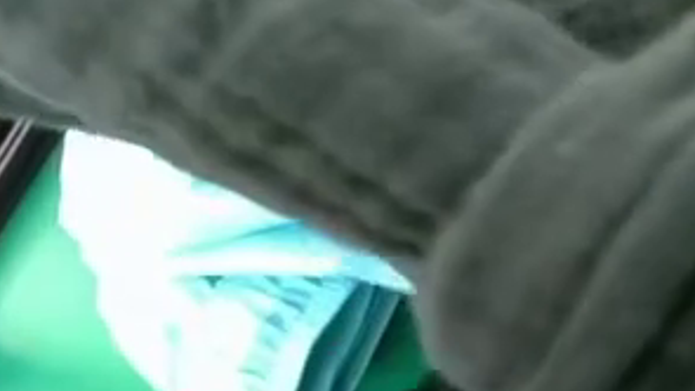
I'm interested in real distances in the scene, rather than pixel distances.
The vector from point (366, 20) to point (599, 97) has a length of 2.4 centimeters.
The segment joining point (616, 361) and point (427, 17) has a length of 3.9 centimeters.
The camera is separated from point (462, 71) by 7.6 centimeters.
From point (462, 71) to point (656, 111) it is 1.9 centimeters.
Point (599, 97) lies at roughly 7.1 centimeters from the camera.
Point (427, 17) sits 7.8 centimeters from the camera.
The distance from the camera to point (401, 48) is 7.7 centimeters.
